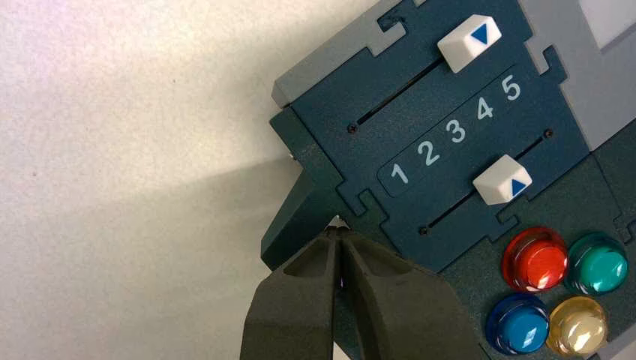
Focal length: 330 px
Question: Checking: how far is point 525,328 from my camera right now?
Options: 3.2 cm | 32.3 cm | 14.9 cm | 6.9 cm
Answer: 14.9 cm

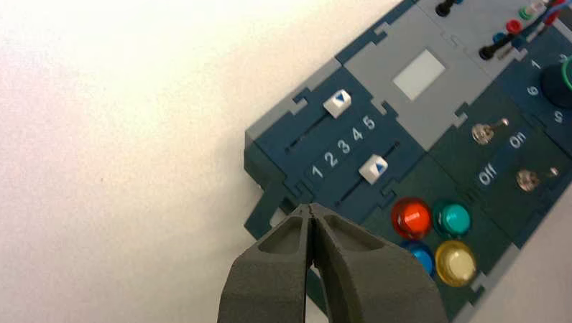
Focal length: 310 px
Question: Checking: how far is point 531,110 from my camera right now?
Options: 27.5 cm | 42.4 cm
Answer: 27.5 cm

